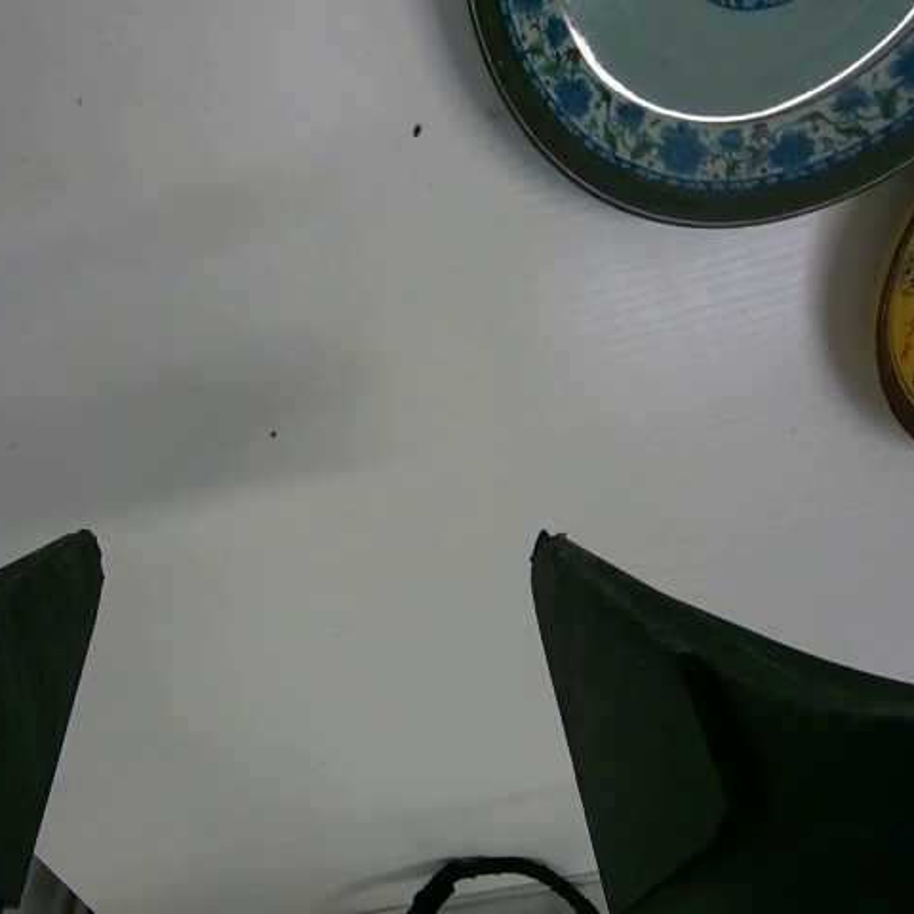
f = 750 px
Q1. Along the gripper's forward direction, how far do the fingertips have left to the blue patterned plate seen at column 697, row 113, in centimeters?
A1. 11.3 cm along the approach axis.

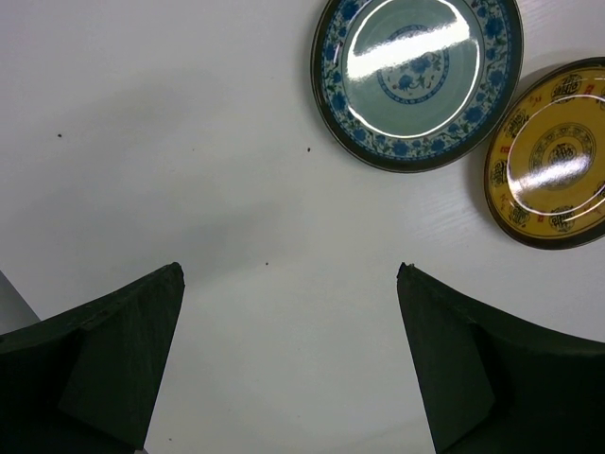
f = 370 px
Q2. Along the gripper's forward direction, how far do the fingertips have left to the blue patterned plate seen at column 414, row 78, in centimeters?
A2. 17.9 cm along the approach axis.

